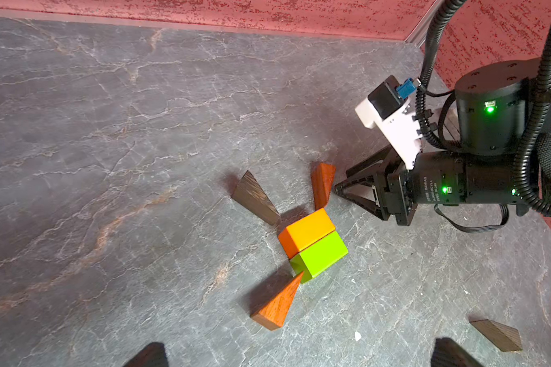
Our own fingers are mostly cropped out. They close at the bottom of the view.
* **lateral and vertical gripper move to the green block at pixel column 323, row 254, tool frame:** right 1.0in, then down 4.1in
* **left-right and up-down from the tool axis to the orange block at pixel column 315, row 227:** right 0.7in, then down 3.3in
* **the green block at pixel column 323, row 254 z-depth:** 12.2in
